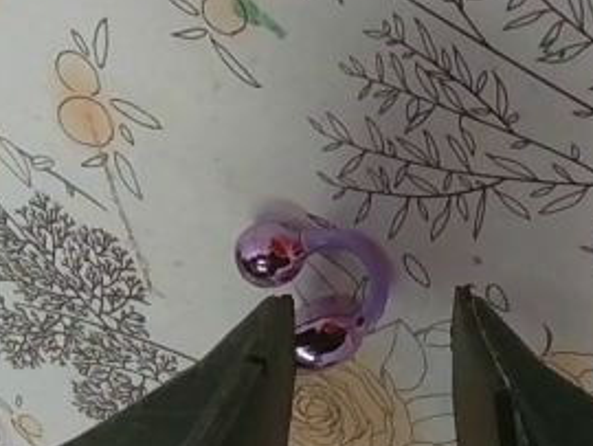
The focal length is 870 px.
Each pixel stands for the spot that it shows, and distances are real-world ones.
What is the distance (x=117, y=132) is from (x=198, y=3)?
35 millimetres

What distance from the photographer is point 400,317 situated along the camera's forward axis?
166 millimetres

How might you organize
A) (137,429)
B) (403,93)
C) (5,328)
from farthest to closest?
(5,328)
(403,93)
(137,429)

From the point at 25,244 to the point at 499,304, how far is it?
0.355 feet

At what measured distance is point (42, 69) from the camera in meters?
0.171

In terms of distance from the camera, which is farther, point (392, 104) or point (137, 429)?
point (392, 104)

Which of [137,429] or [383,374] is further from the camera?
[383,374]

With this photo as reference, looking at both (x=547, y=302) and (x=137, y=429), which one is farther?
(x=547, y=302)

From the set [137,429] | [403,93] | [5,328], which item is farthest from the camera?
[5,328]

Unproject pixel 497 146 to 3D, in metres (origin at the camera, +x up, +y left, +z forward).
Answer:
(0.013, -0.033, 0.139)

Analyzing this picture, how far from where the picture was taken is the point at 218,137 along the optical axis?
162mm

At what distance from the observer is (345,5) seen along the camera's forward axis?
138 millimetres

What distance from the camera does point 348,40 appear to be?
14.1cm

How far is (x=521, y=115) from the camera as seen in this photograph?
0.134 meters

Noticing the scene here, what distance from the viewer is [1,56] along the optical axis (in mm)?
174

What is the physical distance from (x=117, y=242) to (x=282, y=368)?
0.234ft

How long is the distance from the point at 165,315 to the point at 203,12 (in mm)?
73

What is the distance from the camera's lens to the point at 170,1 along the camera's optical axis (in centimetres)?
15.1

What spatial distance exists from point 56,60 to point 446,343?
0.303 ft

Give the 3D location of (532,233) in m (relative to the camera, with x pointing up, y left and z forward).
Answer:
(-0.002, -0.040, 0.145)

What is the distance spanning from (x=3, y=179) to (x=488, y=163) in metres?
0.108

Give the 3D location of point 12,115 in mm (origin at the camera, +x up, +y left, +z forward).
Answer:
(22, 57, 181)

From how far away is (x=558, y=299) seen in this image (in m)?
0.149
